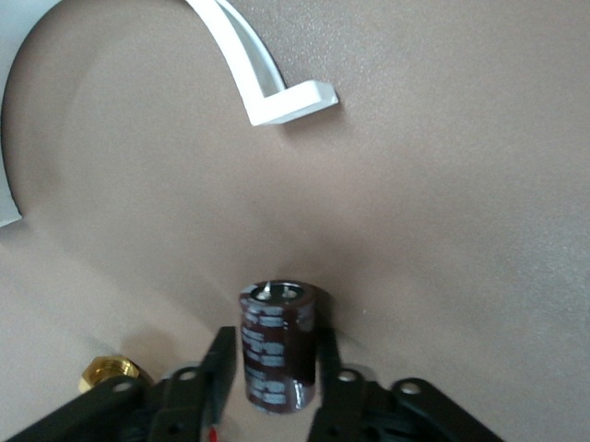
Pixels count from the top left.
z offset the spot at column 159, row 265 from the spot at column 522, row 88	53 mm
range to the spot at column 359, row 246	145 mm
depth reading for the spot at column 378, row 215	140 mm
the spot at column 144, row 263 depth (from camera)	174 mm
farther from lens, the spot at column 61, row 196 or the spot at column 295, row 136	The spot at column 61, row 196
